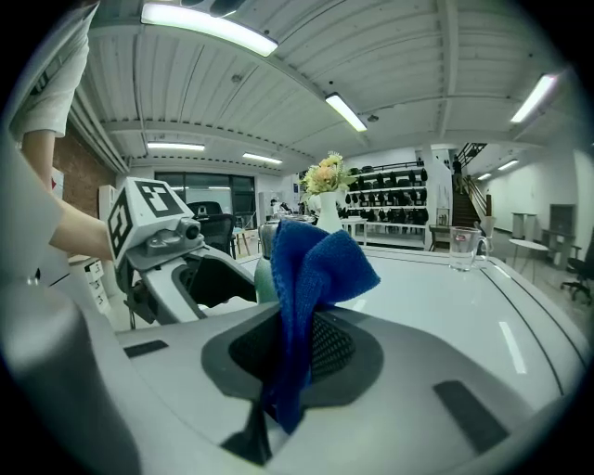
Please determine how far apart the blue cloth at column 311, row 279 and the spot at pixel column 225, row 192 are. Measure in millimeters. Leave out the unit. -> 4868
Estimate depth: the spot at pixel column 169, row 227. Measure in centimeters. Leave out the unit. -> 11.8
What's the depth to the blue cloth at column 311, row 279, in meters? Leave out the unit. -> 0.090
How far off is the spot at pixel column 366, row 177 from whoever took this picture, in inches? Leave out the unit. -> 121.0
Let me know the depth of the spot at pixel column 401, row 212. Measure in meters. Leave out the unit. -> 2.758
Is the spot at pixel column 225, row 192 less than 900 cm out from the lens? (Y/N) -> Y
